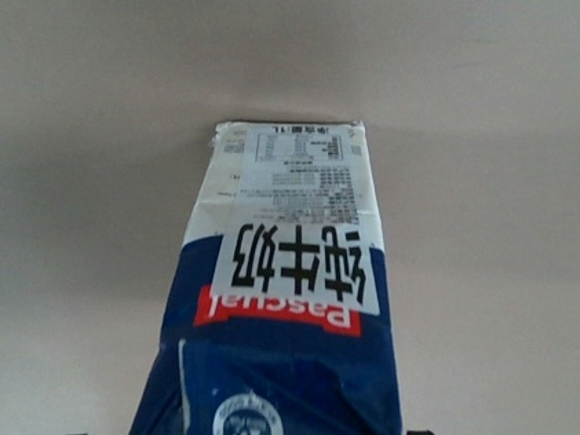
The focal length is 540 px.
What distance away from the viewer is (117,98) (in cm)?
26.8

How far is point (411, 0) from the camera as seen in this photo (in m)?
0.241

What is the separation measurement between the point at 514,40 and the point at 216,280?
0.185 metres

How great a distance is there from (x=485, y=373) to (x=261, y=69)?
0.254 metres

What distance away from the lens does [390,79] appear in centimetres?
25.9

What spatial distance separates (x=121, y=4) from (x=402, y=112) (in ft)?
0.463

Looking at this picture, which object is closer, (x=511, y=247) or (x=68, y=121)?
(x=68, y=121)

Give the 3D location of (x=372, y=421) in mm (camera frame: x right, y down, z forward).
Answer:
(19, 47, 121)

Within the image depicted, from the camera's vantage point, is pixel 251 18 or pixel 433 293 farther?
pixel 433 293

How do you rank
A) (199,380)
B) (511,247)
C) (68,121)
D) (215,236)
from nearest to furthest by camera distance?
1. (199,380)
2. (215,236)
3. (68,121)
4. (511,247)

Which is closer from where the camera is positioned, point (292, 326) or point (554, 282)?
point (292, 326)

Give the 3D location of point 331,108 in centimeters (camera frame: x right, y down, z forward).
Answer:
(2.0, -5.4, 26.7)

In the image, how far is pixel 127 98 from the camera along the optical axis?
0.268m

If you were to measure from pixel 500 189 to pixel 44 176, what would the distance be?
0.814 feet

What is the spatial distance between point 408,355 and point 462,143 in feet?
0.502

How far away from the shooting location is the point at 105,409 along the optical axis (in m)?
0.395

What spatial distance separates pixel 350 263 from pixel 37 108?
0.196m

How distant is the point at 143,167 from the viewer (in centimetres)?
28.7

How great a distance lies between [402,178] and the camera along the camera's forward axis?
28.6 cm

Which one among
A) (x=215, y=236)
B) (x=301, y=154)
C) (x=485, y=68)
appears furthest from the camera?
(x=485, y=68)

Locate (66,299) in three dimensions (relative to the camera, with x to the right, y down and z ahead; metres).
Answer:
(-0.144, 0.053, 0.338)

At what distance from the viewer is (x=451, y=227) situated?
301mm

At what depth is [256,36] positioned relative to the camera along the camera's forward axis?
0.822 feet
